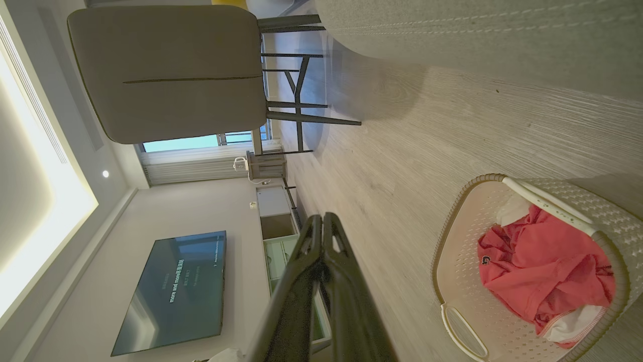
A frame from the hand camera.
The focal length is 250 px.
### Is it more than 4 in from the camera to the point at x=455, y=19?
Yes.

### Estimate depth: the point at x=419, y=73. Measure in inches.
26.3 in.

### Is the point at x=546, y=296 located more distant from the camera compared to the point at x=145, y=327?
No.

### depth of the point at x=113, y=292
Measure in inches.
80.4 in.

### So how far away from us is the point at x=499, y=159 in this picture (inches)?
18.7 in.

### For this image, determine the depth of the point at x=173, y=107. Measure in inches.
31.4 in.

